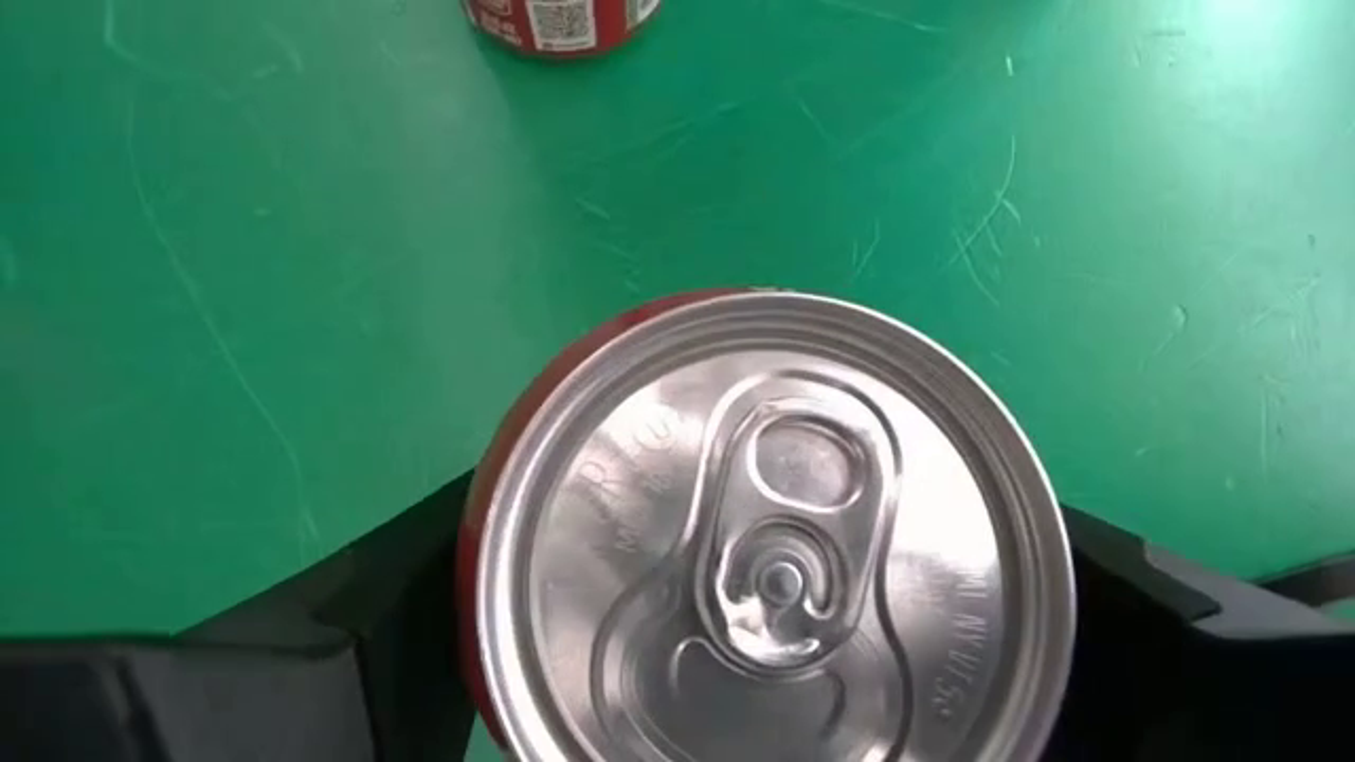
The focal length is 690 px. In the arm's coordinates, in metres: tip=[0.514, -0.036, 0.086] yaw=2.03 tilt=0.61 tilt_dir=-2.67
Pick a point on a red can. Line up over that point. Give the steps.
Red can: at (767, 553)
Where the gripper would land: (739, 493)
Gap right in the image ~ -0.001 m
Gap up in the image ~ -0.009 m
Image right, in the arm's axes = (cos(yaw), sin(yaw)) = (cos(2.03), sin(2.03)) = (-0.443, 0.896)
Image up, in the arm's axes = (-sin(yaw), cos(yaw)) = (-0.896, -0.443)
Move = gap right * image right + gap up * image up = -0.001 * (-0.443, 0.896) + (-0.009) * (-0.896, -0.443) = (0.009, 0.003) m
Goal = tip + move = (0.514, -0.036) + (0.009, 0.003) = (0.523, -0.033) m
Length of the move = sqrt(0.009**2 + 0.003**2) = 0.009 m
Lined up before the move (within 0.02 m)? 0.009 < 0.02, so yes
